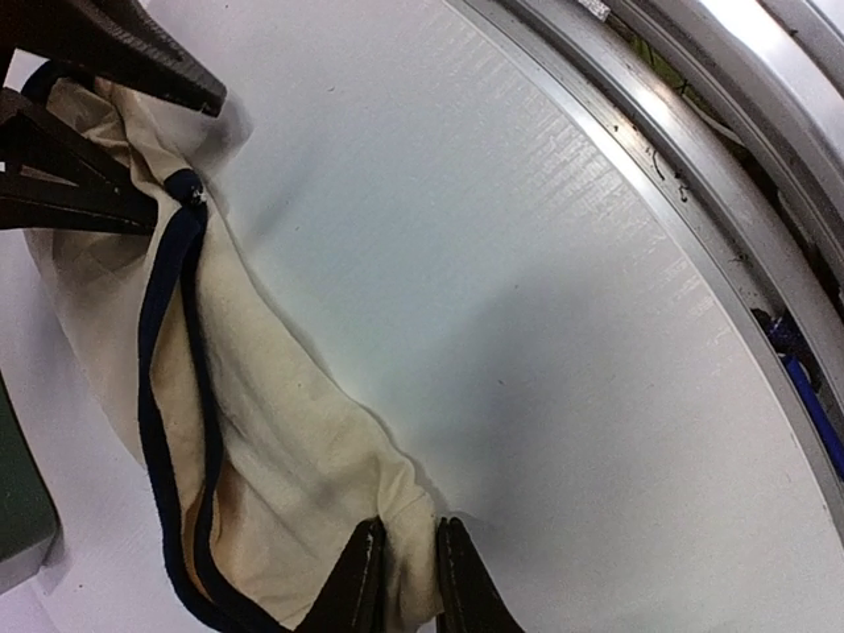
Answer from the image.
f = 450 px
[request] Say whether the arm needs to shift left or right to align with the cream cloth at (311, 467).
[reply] Left
